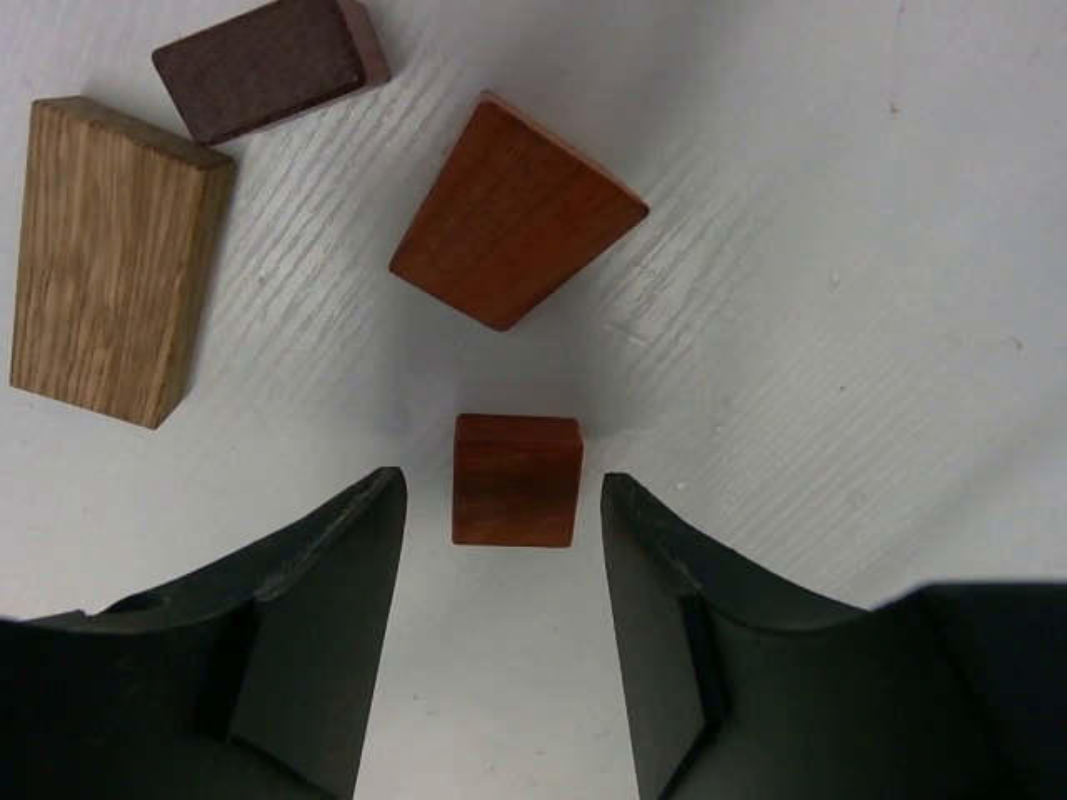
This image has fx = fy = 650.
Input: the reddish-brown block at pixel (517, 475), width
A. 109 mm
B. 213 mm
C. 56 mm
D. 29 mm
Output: D
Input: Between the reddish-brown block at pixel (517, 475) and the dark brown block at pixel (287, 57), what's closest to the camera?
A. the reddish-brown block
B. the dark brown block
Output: B
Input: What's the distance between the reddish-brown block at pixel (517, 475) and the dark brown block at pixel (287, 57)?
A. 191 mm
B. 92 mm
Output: B
